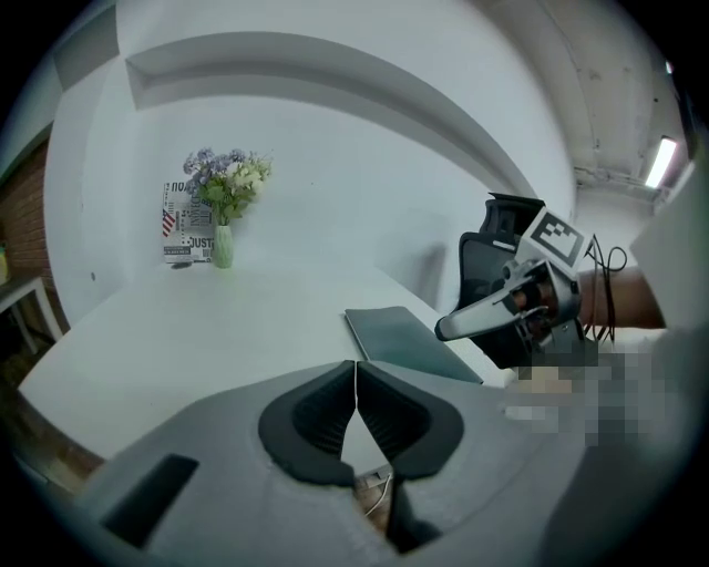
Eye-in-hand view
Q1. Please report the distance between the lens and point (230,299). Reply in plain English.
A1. Point (230,299) is at a depth of 29.9 cm.

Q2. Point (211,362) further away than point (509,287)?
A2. Yes

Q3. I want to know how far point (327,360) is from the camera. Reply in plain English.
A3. The estimated depth of point (327,360) from the camera is 21.5 cm.

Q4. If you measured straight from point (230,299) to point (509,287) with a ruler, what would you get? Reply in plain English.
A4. From point (230,299) to point (509,287) it is 43.9 cm.

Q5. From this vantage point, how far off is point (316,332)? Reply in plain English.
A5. The depth of point (316,332) is 26.4 cm.

